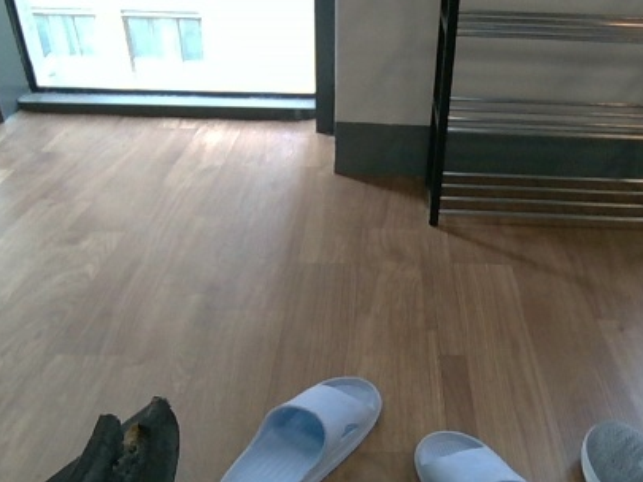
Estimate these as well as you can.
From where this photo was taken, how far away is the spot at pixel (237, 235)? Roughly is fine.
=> About 118 cm.
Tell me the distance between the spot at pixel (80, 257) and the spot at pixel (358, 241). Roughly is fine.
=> About 48 cm.
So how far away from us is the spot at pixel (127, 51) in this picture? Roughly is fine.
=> About 200 cm.
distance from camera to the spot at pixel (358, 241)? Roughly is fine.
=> About 114 cm.
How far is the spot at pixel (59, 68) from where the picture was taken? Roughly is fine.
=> About 204 cm.
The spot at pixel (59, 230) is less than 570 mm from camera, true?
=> No.
